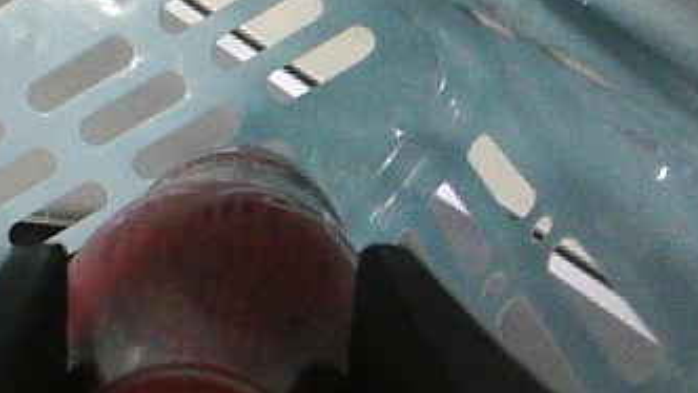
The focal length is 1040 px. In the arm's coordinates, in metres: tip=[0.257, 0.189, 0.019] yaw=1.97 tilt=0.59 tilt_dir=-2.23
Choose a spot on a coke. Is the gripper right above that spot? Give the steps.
Coke: at (213, 286)
Spot straight below the gripper: (211, 319)
Error right in the picture ≈ 0.002 m
Error up in the picture ≈ 0.004 m
Picture right, in the arm's axes = (cos(yaw), sin(yaw)) = (cos(1.97), sin(1.97)) = (-0.389, 0.921)
Picture up, in the arm's axes = (-sin(yaw), cos(yaw)) = (-0.921, -0.389)
Move = error right * picture right + error up * picture up = 0.002 * (-0.389, 0.921) + 0.004 * (-0.921, -0.389) = (-0.004, 0.000) m
Goal = tip + move = (0.257, 0.189) + (-0.004, 0.000) = (0.253, 0.189) m
Distance to move = sqrt((-0.004)^2 + 0.000^2) = 0.004 m
Lined up (within 0.02 m)? 0.004 < 0.02, so yes
